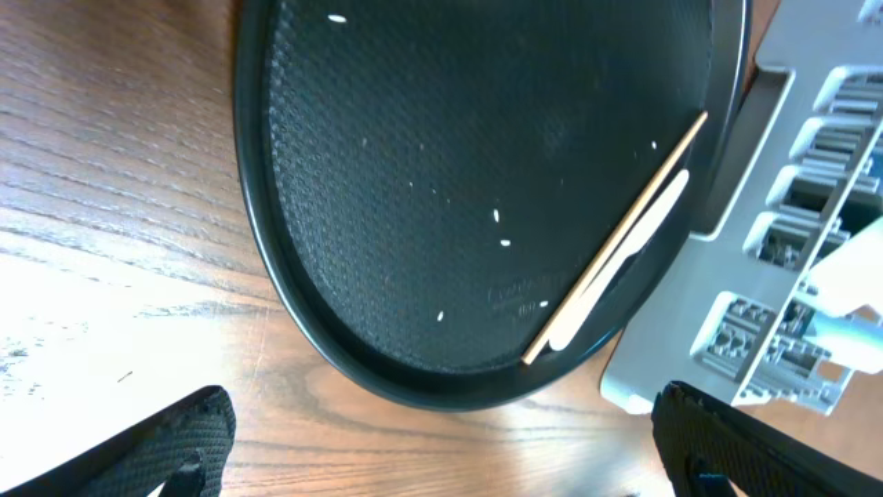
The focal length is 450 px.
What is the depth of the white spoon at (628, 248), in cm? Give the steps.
Actual span ≈ 17.6 cm
Endpoints: (552, 347), (688, 171)
Span in the image = √((688 − 552)² + (347 − 171)²) = 222 px
Distance = focal length × actual span / span in the image = 450 × 17.6 / 222 = 35.7 cm
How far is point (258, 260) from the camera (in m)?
0.196
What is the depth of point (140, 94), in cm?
15.2
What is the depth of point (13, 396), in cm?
16.2
